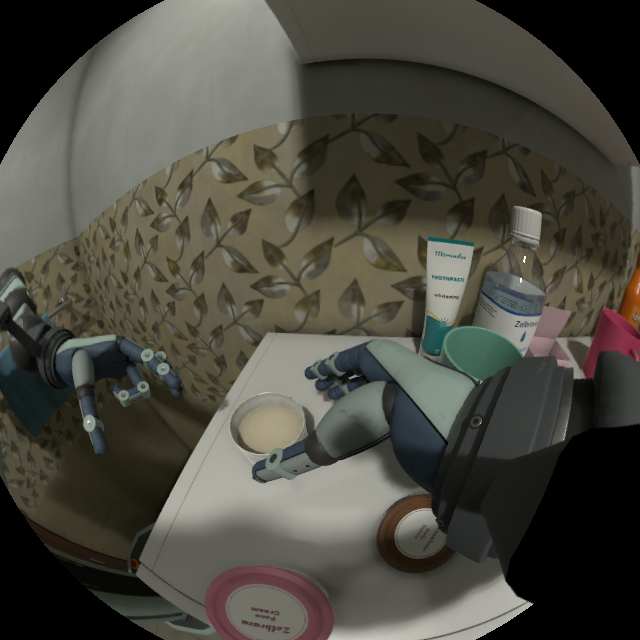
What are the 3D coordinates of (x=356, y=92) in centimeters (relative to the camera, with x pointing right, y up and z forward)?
(4.7, 29.1, 16.0)

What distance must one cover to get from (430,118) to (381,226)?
176mm

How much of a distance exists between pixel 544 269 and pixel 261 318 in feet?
1.668

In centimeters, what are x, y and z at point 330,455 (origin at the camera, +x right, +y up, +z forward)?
(0.4, -5.7, 7.7)

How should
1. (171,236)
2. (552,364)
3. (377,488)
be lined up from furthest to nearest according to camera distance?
1. (171,236)
2. (377,488)
3. (552,364)

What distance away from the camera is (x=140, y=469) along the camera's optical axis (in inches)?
22.01

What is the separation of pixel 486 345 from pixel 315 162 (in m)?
0.283

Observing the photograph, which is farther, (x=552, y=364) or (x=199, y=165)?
(x=199, y=165)

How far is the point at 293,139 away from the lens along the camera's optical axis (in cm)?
20.9

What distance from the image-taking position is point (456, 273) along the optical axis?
0.202 m

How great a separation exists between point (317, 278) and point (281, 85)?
0.992 feet

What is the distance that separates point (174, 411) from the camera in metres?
0.676

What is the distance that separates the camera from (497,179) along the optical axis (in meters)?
0.176

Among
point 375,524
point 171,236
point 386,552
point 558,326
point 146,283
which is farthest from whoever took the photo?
point 146,283

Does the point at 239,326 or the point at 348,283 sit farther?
the point at 239,326

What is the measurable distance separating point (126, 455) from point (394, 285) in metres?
1.149

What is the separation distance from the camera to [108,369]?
0.447 ft

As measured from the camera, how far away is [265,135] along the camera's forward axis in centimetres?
20.8

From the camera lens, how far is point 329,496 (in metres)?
0.134

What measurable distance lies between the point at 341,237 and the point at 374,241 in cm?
4.4

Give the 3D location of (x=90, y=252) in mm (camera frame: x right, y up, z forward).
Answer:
(-713, 210, 363)

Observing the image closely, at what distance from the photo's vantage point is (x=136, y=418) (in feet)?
2.045

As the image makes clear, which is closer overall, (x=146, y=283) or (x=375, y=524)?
(x=375, y=524)
